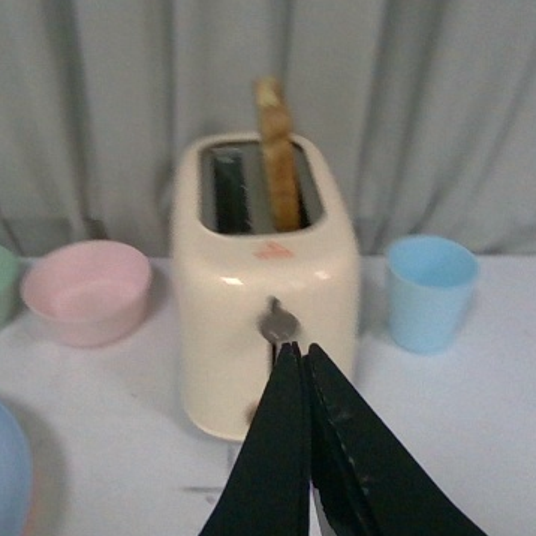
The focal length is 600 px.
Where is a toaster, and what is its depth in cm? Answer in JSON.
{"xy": [259, 288], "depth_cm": 36.9}
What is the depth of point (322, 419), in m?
0.079
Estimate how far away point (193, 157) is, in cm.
50.8
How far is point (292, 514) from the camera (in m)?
0.064
